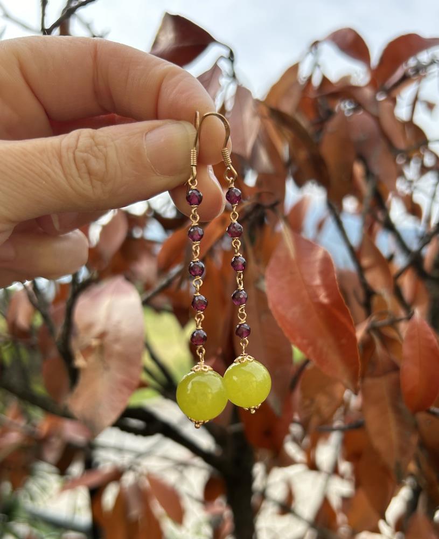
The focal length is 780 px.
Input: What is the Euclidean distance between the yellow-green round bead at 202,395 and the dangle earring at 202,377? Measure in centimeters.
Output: 0.5 cm.
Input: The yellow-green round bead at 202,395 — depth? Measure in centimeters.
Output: 18.7 cm.
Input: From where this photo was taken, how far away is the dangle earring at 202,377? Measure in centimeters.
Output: 19.0 cm.
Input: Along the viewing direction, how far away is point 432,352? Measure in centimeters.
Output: 20.5 cm.
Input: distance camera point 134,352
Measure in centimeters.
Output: 22.2 cm.
